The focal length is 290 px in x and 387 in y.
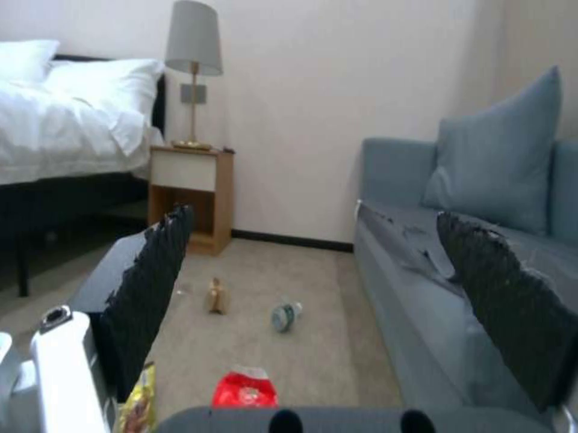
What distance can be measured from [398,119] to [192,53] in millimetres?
1284

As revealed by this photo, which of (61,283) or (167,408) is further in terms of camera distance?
(61,283)

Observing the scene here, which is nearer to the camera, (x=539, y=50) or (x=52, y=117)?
(x=52, y=117)

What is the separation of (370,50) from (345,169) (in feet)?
1.932

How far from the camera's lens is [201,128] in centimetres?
200.2

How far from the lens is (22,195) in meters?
1.007

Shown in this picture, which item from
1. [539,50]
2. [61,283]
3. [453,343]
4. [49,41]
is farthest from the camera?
[49,41]

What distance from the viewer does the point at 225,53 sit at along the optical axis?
194.3 cm

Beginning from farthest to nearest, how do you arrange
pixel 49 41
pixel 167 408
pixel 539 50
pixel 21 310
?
1. pixel 49 41
2. pixel 539 50
3. pixel 21 310
4. pixel 167 408

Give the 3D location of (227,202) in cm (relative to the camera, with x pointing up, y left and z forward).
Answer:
(7.6, 39.2, 185.8)

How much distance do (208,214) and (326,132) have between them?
886 mm

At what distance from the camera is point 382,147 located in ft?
5.807

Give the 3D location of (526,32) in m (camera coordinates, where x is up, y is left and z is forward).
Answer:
(0.743, -1.263, 1.548)

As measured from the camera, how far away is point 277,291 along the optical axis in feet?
4.387

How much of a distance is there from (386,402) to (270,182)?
54.59 inches

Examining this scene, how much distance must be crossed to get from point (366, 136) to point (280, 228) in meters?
0.731

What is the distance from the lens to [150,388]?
2.278ft

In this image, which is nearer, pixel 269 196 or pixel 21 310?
pixel 21 310

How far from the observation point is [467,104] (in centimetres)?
183.7

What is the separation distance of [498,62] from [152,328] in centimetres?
227.3

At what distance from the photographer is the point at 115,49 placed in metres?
2.001

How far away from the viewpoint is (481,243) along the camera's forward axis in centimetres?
9.7

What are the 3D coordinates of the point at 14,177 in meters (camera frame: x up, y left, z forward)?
(0.099, 0.868, 0.922)
